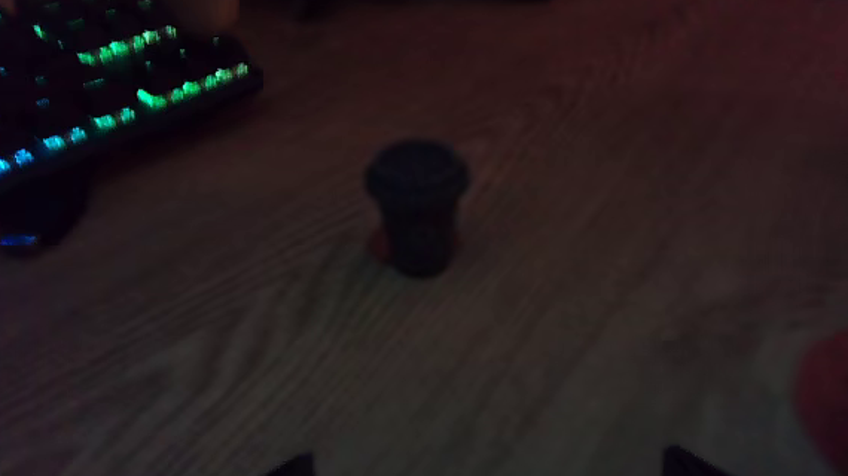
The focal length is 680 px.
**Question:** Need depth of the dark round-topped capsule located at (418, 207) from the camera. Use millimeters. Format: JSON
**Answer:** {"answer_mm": 220}

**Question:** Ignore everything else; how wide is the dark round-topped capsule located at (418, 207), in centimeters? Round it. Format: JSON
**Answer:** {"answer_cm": 3}

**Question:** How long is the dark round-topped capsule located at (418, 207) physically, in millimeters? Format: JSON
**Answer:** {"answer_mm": 47}

